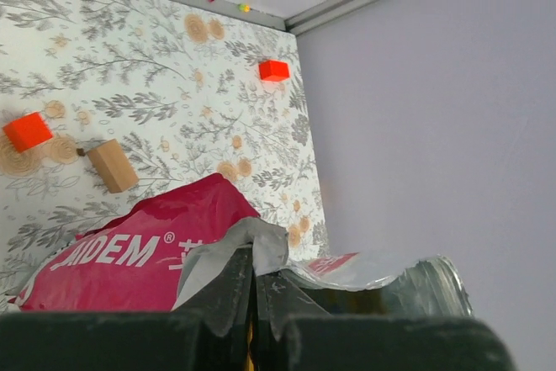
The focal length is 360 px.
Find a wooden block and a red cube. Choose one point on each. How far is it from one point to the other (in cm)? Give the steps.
Wooden block: pixel (107, 157), depth ≈ 35.9 cm
Red cube: pixel (273, 67), depth ≈ 58.4 cm
Offset in the image plane ≈ 24.8 cm
Depth offset = 58.4 - 35.9 = 22.5 cm
Straight-line distance = √(offset in the image plane² + depth offset²) = √(24.8² + 22.5²) = 33.5 cm
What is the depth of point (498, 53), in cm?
51.9
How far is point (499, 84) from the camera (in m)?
0.527
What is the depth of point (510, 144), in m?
0.534
